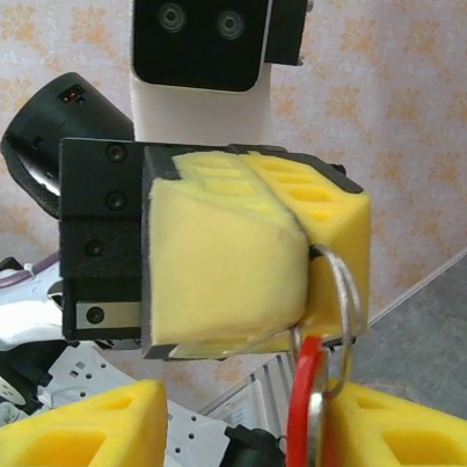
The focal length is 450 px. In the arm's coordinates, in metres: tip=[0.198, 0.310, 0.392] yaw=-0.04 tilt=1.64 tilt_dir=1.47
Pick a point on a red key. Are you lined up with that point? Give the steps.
Red key: pixel (304, 421)
Where the gripper would land, going straight down: (244, 400)
Offset right in the picture ≈ 0.015 m
Offset up in the picture ≈ -0.018 m
Picture right, in the arm's axes = (cos(yaw), sin(yaw)) = (cos(-0.04), sin(-0.04)) = (0.999, -0.040)
Picture up, in the arm's axes = (-sin(yaw), cos(yaw)) = (0.040, 0.999)
Move = offset right × picture right + offset up × picture up = 0.015 × (0.999, -0.040) + (-0.018) × (0.040, 0.999) = (0.014, -0.019) m
Goal = tip + move = (0.198, 0.310) + (0.014, -0.019) = (0.212, 0.291) m
Length of the move = √(0.014² + (-0.019)²) = 0.024 m
Lined up (within 0.02 m)? 0.024 ≥ 0.02, so no
